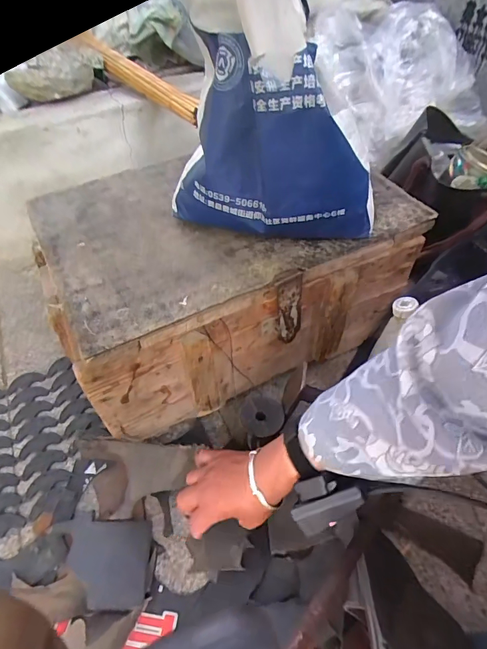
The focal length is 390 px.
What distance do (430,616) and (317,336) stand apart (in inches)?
13.19

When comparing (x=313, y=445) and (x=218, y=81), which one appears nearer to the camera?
(x=313, y=445)

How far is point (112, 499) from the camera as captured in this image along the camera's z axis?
51.0 centimetres

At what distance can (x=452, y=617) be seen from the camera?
40.7cm

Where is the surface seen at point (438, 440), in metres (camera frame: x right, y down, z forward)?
(0.123, 0.073, 0.248)

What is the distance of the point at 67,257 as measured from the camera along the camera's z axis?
19.23 inches

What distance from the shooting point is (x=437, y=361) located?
24.3 centimetres

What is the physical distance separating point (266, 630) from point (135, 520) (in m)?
0.449

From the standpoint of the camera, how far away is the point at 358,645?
0.383 metres

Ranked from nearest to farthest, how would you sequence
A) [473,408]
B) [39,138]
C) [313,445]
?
[473,408]
[313,445]
[39,138]

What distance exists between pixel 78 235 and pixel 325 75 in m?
0.547

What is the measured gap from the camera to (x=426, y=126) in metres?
0.664

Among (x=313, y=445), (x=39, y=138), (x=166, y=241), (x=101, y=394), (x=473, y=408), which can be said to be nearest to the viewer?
(x=473, y=408)

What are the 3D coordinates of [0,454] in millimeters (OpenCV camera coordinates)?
(-344, 184, 558)

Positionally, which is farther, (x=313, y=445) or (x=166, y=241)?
(x=166, y=241)

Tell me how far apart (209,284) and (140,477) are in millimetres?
260

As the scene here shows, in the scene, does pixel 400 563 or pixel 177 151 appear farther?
pixel 177 151

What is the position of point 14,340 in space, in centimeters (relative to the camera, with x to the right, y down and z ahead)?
(-40.4, 2.9, 69.6)

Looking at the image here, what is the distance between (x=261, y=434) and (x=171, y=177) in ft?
1.300

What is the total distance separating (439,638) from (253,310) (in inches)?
14.86

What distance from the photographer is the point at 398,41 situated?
0.683 meters

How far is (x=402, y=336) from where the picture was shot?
0.870ft

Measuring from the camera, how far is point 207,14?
358 millimetres
